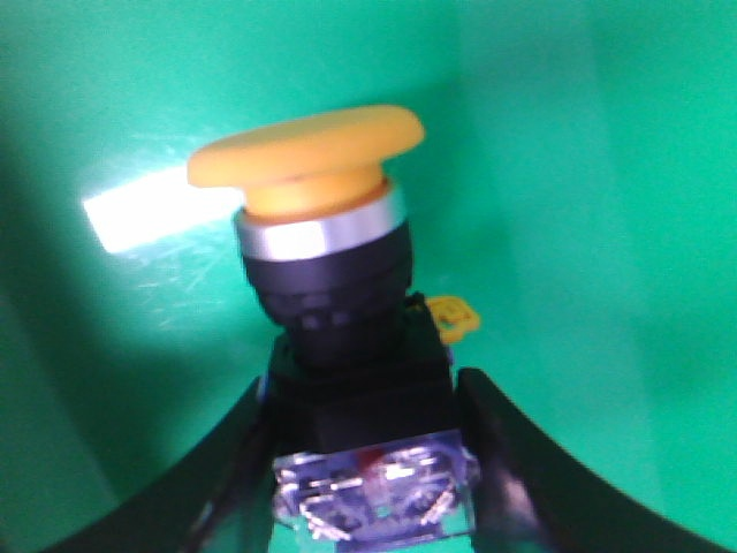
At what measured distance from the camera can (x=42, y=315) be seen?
14.2cm

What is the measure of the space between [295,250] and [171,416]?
0.090 metres

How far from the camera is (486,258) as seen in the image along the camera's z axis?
15.6cm

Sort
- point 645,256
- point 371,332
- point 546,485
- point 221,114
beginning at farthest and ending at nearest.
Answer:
point 645,256 → point 221,114 → point 371,332 → point 546,485

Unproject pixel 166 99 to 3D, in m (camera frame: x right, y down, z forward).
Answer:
(-0.048, -0.039, 0.138)

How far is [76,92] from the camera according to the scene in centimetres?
13.5

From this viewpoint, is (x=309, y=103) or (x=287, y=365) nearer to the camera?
(x=287, y=365)

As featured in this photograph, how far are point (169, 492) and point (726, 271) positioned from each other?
0.532ft

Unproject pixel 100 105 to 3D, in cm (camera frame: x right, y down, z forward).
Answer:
(-6.3, -3.8, 13.6)

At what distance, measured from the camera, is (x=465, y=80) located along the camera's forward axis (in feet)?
0.477

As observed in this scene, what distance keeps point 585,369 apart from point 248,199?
0.121 metres

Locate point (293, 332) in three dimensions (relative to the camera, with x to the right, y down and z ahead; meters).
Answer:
(-0.012, 0.011, 0.094)

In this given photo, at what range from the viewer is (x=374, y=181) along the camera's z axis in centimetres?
9.0

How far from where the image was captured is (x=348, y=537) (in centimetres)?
9.8

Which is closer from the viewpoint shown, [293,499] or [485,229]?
[293,499]

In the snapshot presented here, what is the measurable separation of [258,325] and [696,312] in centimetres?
12.6

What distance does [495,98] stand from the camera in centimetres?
14.7

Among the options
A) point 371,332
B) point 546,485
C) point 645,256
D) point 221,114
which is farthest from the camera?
point 645,256

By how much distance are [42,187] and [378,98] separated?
84 mm

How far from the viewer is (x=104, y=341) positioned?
146 mm

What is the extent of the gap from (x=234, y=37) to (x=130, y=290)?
0.068 meters

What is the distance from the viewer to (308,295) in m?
0.088

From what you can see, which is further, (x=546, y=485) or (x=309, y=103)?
(x=309, y=103)
